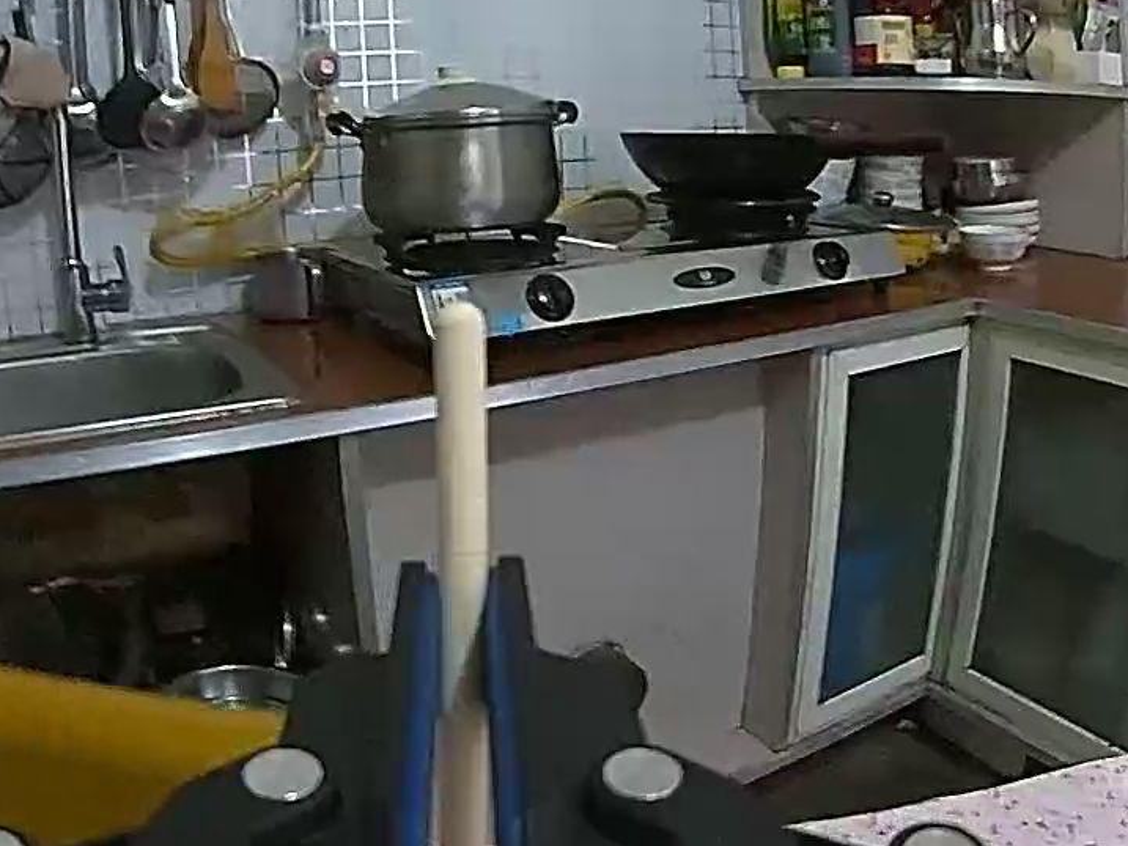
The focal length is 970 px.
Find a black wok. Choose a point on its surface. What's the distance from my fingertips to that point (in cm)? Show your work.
Where the fingertips would meet: pixel (462, 601), depth ≈ 12.9 cm
Black wok: pixel (683, 164), depth ≈ 129.0 cm
Forward = object depth − fingertip depth = 129.0 − 12.9 = 116.1 cm
Right of the fingertips ≈ 31.3 cm
Down from the fingertips ≈ -26.8 cm
Straight-line distance = √(forward² + right² + down²) = √(116.1² + 31.3² + (-26.8)²) = 123.2 cm
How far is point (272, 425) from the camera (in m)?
0.858
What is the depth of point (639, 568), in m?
1.144
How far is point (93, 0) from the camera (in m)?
1.199
